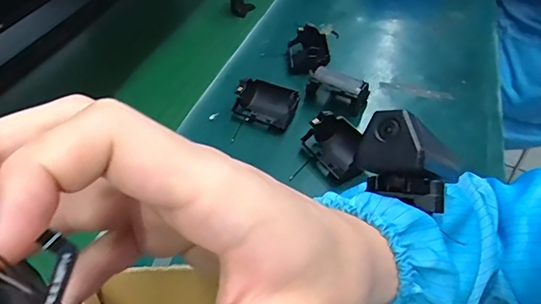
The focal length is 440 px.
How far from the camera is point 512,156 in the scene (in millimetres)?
1340

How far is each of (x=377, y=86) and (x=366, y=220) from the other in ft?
1.42

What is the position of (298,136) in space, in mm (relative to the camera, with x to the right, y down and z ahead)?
(32, -18, 507)

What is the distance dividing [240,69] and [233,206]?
1.701 feet

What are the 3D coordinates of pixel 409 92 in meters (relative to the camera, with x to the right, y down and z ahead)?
(0.177, -0.077, 0.581)

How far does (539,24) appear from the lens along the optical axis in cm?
90.1

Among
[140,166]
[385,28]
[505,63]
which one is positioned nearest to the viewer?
[140,166]

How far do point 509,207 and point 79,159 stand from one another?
0.28 meters

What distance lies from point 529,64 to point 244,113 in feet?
2.14

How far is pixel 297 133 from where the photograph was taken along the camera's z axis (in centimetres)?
50.9

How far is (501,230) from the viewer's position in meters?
0.30

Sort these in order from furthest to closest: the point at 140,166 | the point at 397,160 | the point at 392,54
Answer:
the point at 392,54 → the point at 397,160 → the point at 140,166

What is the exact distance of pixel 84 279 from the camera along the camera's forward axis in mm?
152

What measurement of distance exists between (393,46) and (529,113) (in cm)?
50.1

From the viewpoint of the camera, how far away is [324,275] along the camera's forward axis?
13.2 cm

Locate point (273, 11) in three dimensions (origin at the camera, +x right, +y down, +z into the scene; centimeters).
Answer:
(0.4, -22.7, 70.7)

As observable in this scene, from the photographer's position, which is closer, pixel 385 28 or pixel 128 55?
pixel 385 28

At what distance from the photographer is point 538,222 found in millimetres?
282

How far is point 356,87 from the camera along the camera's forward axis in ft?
1.74

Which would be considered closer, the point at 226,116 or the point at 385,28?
the point at 226,116

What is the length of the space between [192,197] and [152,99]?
55.2 centimetres

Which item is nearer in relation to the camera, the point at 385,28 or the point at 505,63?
the point at 385,28

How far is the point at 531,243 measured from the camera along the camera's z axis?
28.3 centimetres
